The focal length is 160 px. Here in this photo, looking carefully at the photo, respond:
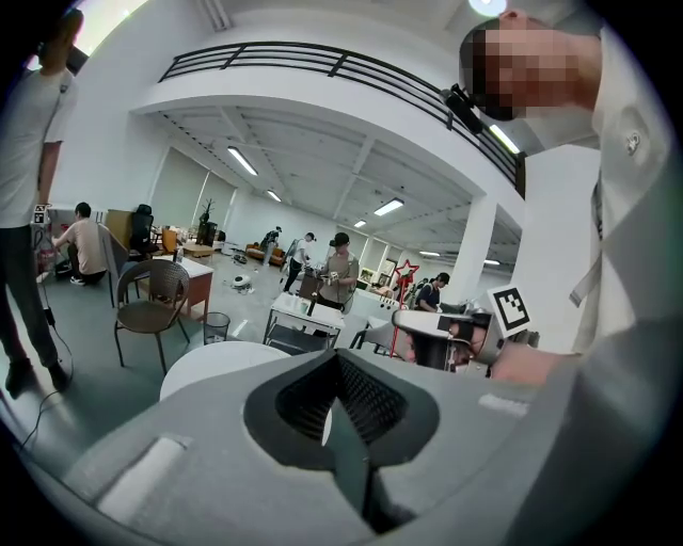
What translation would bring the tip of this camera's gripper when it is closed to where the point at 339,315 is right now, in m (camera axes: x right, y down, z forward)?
(0.015, 0.446, 1.618)

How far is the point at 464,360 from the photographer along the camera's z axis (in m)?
0.170

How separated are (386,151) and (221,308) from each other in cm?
338.4

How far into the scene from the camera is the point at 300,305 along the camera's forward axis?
1446 mm

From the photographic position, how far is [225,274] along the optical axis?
3.515m

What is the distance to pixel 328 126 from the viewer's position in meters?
1.688

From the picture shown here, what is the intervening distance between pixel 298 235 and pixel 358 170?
3.321 m

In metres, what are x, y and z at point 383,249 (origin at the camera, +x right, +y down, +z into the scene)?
(1.394, -0.636, 4.759)

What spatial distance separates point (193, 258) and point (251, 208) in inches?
98.39

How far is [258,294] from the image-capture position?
3251 millimetres

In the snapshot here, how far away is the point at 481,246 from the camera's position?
1.444 m

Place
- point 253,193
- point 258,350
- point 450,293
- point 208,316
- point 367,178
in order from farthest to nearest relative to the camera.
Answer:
point 253,193 > point 367,178 > point 450,293 > point 208,316 > point 258,350

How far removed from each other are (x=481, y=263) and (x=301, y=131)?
2.952m

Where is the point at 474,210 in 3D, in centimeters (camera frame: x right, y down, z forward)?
(164.8, -71.7, 153.4)

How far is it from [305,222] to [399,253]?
3137 millimetres

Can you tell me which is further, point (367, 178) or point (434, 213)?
point (434, 213)

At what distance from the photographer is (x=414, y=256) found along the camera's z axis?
15.381 ft

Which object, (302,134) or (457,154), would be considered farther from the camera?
(302,134)

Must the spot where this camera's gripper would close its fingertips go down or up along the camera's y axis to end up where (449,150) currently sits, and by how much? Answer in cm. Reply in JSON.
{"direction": "up", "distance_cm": 130.6}

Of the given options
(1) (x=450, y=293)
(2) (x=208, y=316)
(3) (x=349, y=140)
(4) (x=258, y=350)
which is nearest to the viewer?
(4) (x=258, y=350)

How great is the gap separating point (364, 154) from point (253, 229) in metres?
4.520

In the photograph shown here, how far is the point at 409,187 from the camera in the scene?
2493 mm

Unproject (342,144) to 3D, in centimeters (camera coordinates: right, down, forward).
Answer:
(6.2, -183.9, 200.3)

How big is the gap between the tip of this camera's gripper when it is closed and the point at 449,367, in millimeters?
176

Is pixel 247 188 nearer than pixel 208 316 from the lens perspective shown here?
No

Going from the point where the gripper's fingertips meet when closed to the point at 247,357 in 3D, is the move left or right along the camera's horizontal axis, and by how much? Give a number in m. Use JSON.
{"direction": "left", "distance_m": 0.353}

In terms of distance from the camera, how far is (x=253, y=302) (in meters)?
2.869
